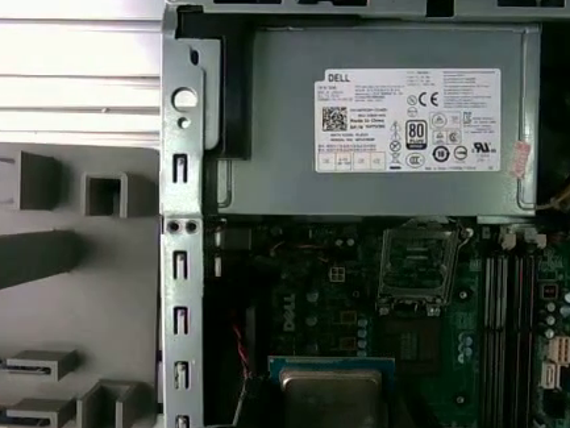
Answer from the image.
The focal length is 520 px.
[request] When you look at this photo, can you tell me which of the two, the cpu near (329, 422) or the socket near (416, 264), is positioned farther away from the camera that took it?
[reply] It's the socket.
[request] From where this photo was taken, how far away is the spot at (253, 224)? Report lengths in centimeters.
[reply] 36.3cm.
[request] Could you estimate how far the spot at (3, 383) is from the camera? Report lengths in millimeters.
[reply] Depth: 383mm.
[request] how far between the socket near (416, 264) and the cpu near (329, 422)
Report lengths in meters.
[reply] Straight line: 0.221m.
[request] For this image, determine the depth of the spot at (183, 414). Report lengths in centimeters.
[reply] Around 20.8cm.
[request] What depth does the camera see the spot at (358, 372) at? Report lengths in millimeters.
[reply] It's roughly 152mm from the lens.
